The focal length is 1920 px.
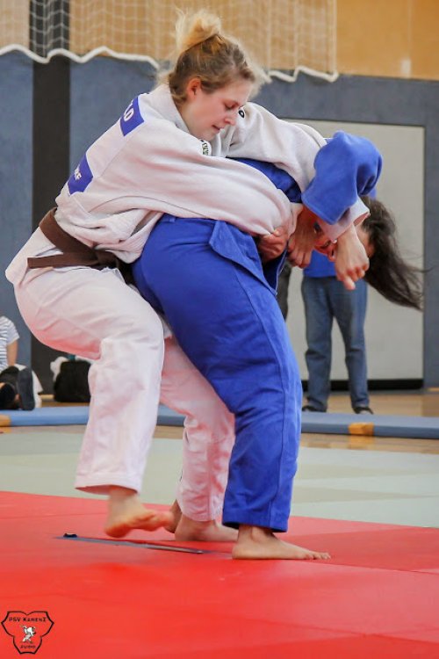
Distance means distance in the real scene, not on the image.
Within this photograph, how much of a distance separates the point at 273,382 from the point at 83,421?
753 centimetres

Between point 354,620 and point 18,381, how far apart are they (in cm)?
927

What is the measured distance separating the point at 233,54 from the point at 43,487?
2414 mm

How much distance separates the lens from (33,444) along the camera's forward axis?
905cm

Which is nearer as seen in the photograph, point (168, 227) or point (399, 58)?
point (168, 227)

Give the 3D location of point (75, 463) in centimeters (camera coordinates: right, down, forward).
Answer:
(-56, 52, 754)

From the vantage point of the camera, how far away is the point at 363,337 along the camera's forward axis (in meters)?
12.2

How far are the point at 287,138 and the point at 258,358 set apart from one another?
62cm

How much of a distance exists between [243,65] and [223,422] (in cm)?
81

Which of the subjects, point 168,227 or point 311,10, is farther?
point 311,10

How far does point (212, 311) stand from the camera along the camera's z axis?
4049 millimetres

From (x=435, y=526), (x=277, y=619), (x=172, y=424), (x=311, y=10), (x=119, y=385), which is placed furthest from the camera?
(x=311, y=10)

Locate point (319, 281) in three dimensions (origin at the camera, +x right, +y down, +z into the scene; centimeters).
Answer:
(63, -30, 1219)

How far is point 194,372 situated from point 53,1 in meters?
11.5

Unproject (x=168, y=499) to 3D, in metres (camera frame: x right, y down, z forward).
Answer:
(-0.16, 0.52, 5.85)

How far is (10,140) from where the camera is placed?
15.9m

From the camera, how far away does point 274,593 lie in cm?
322

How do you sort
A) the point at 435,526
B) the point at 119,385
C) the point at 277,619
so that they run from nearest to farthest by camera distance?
the point at 277,619, the point at 119,385, the point at 435,526

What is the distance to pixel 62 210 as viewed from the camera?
434 centimetres

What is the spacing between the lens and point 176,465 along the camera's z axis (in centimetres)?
754

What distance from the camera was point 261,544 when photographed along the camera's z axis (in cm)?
390

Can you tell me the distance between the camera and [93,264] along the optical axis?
424cm
